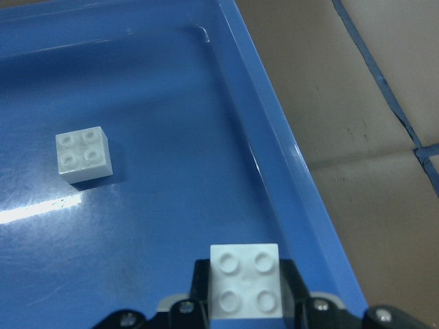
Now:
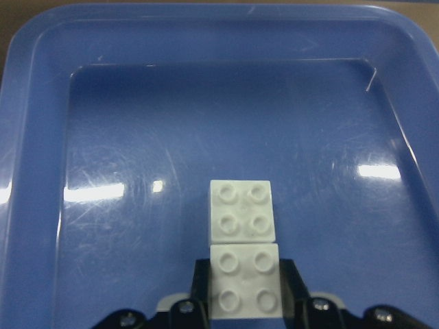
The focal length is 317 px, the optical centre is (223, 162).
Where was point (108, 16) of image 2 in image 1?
out of view
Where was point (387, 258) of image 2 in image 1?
[210, 168]
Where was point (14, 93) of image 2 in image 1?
out of view
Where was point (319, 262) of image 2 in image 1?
[157, 178]
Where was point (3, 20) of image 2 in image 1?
out of view
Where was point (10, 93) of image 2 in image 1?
out of view
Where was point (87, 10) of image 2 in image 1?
out of view
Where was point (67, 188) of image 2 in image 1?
out of view
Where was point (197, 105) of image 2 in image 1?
[63, 81]
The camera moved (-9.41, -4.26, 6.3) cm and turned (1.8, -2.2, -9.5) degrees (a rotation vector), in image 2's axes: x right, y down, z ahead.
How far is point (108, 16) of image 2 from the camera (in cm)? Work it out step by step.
In image 1: out of view, so can't triangulate
Estimated depth ≈ 19.3 cm
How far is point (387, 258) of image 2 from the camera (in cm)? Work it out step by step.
In image 1: (210, 168)
Lens distortion: small
Without the rotation = (210, 168) rotated by (-1.8, 2.2, 9.5) degrees = (220, 177)
Shift in x = 220 - 387 = -167 px
Pixels from centre = 220 - 223 = -3 px
Depth = (focal length · move right - pixels from centre · move ahead) / shift = (317 · (-9.41) - (-3) · 6.3) / (-167) = (-2982.97 - (-18.9)) / (-167) = -2964.07 / (-167) = 17.7 cm
